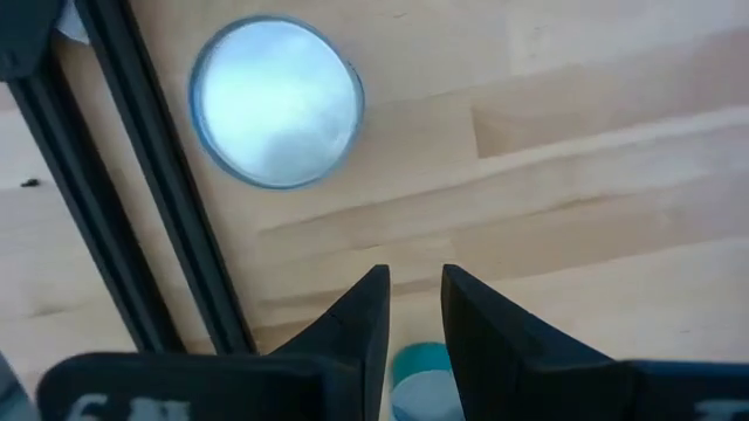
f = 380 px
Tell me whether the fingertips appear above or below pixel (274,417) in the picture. above
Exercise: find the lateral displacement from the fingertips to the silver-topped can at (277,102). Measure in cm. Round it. left: 5 centimeters
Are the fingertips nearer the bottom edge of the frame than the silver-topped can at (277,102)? yep
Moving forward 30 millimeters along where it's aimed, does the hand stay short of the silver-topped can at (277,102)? yep
